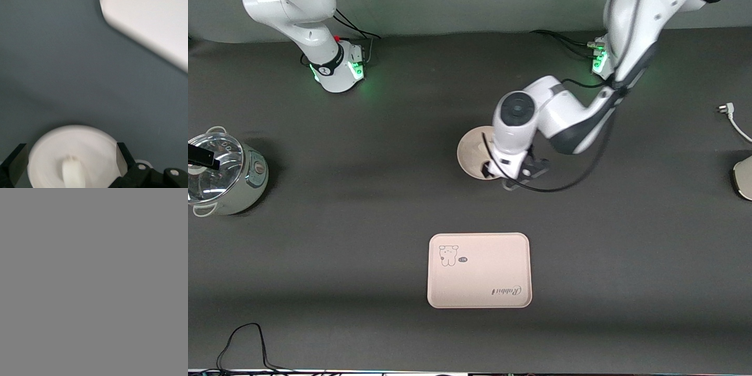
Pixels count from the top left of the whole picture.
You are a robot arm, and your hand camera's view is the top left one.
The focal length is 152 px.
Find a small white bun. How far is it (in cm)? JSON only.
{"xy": [73, 174], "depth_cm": 32.4}
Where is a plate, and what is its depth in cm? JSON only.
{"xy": [89, 143], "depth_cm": 31.0}
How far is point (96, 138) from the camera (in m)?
0.30
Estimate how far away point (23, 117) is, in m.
0.31
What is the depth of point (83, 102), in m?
0.30
